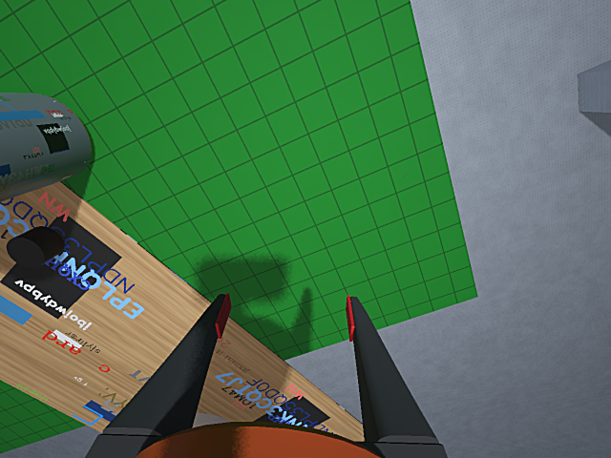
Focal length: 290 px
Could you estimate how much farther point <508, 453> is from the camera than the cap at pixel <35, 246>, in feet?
about 5.8ft

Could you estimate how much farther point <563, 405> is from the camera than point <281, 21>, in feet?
about 5.3ft

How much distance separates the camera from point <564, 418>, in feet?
about 6.0ft

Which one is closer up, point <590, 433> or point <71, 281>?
point <71, 281>

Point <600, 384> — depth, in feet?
about 5.6ft

